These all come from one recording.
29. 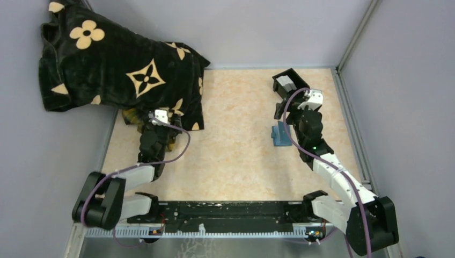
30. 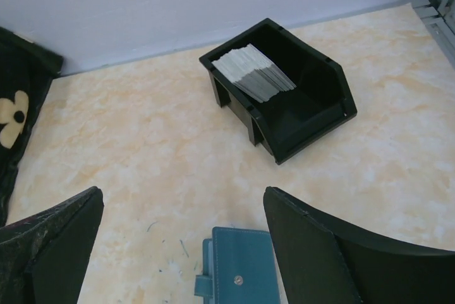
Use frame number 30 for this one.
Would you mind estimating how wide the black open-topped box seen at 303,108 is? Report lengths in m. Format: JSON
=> {"estimate_m": 0.137}
